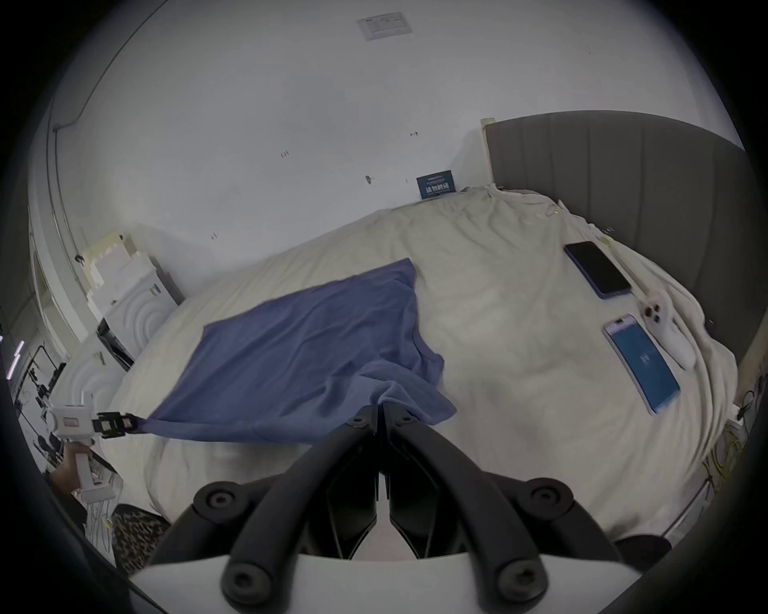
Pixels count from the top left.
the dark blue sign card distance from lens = 99.8 centimeters
